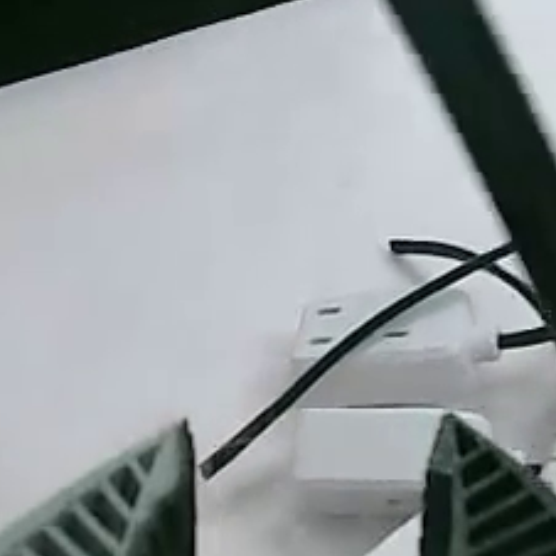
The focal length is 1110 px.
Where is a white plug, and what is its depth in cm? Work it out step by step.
Position in the image: (362, 458)
Edges: (370, 409), (370, 512)
Span in pixels = 512 - 409 = 103 px
Real span ≈ 2.5 cm
Distance = focal length × real span / span in pixels = 1110 × 2.5 / 103 = 26.9 cm
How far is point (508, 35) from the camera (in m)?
0.433
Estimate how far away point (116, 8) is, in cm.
68.2
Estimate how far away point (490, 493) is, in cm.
11.3
